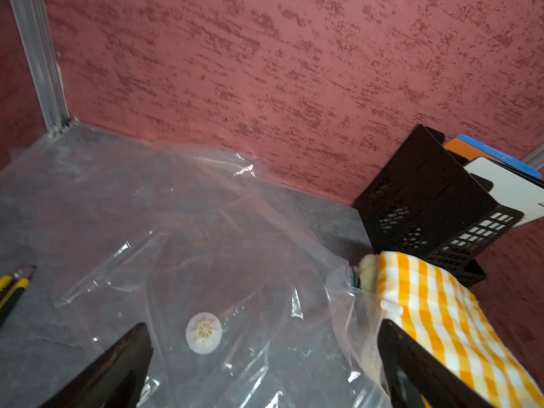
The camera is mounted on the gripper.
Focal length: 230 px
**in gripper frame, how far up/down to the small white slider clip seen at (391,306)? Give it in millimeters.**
down 229 mm

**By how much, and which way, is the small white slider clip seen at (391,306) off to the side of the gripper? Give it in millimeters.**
right 213 mm

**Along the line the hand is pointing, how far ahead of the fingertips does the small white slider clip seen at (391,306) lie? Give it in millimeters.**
205 mm

